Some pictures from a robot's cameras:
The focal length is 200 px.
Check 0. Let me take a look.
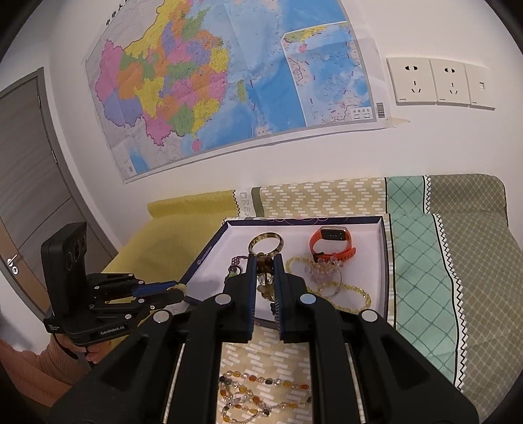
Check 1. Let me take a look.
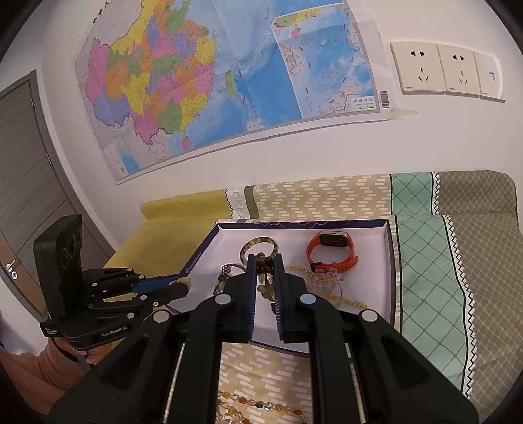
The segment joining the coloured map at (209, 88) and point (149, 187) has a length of 43.1 centimetres.
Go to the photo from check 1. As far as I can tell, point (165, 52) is 29.3 centimetres from the camera.
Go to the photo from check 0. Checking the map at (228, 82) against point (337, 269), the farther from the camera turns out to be the map at (228, 82).
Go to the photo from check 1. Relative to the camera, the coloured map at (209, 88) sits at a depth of 33.0 centimetres.
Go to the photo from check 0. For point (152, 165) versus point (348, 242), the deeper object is point (152, 165).
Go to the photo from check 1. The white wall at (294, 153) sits 36.1 centimetres from the camera.
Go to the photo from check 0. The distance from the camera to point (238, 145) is 43.4 centimetres.
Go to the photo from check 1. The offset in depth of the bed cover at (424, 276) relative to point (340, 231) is -9.0 centimetres.
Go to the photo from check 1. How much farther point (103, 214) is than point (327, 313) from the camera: 97.6 centimetres.
